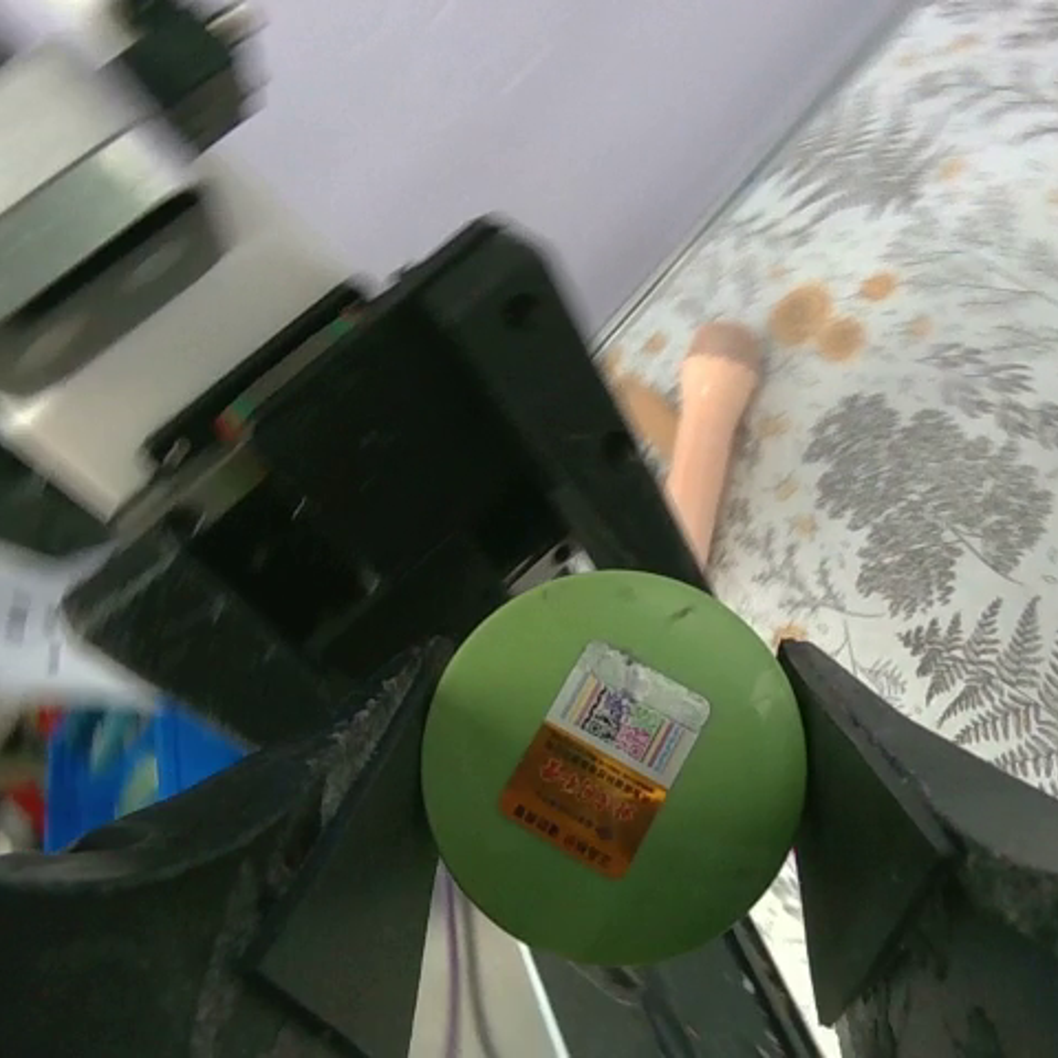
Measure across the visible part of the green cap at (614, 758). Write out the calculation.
Physical span ≈ 4.9 cm
Endpoints: (614, 571), (614, 962)
Span in the image = 962 - 571 = 391 px
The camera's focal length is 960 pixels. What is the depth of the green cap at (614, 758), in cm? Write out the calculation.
Depth = focal length * physical span / span in the image = 960 * 4.9 / 391 = 12.0 cm
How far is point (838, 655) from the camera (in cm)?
50.4
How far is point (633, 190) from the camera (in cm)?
73.6
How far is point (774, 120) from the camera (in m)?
0.698
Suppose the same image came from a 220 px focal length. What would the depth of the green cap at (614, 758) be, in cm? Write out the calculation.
Depth = focal length * physical span / span in the image = 220 * 4.9 / 391 = 2.8 cm
